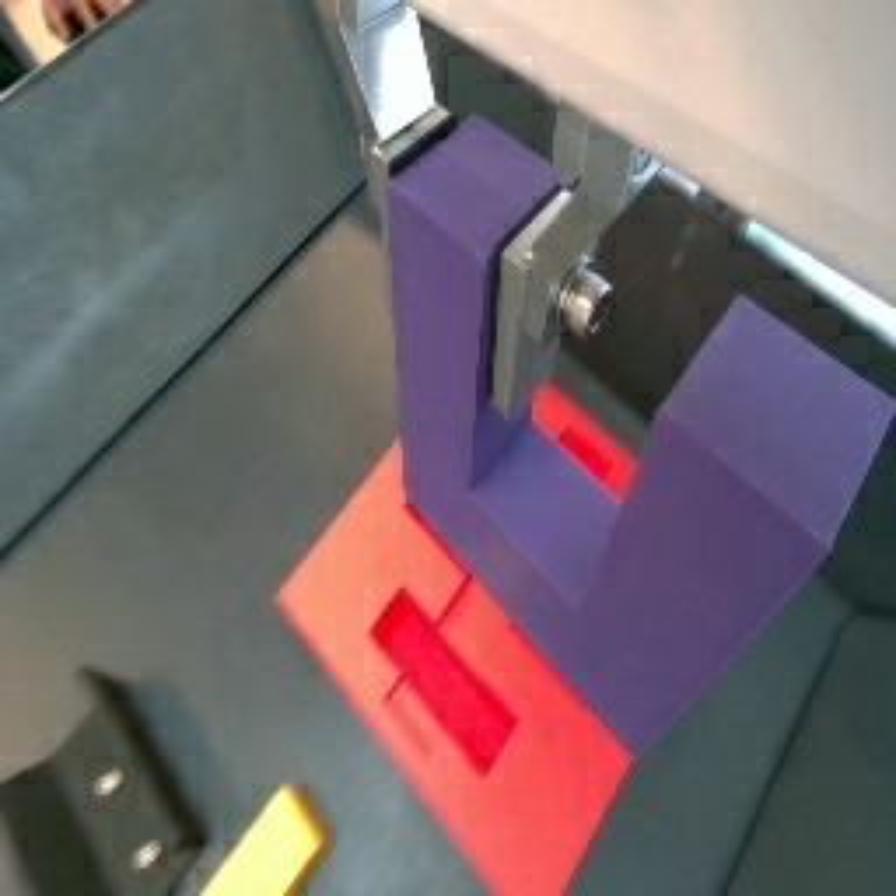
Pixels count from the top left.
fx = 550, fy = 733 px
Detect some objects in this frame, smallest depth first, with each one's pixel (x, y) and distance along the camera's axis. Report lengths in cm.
- red plastic board: [509, 761], 34.2 cm
- yellow block: [285, 841], 34.6 cm
- black metal bracket: [103, 817], 38.5 cm

